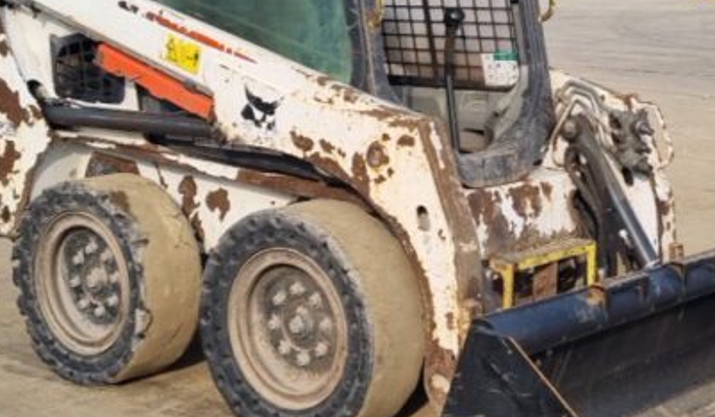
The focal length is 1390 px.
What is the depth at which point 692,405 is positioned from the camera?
4.93 meters

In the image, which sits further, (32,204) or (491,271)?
(32,204)

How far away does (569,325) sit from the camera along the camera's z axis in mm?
4112

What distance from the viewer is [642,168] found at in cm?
539

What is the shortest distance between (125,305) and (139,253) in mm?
238

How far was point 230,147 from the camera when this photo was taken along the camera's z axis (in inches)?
192

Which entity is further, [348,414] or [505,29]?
[505,29]

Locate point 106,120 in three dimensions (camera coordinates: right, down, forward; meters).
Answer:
(-0.95, -0.33, 5.30)

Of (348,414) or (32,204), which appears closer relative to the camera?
(348,414)

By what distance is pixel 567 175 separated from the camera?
5141 millimetres

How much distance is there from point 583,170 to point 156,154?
1601 millimetres

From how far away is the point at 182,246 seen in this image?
16.6 feet

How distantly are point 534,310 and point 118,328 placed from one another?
1.77 m

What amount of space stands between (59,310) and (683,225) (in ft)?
14.3

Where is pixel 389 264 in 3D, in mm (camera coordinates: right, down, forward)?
(101, 175, 4356)

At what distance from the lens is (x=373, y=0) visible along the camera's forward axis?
485 centimetres

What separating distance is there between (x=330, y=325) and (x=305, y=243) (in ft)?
0.96

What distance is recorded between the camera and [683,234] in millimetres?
8179

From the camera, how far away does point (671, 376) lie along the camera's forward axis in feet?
16.1

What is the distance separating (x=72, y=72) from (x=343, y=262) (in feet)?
6.26

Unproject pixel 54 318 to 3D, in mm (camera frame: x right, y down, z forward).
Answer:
(-1149, 414, 5391)
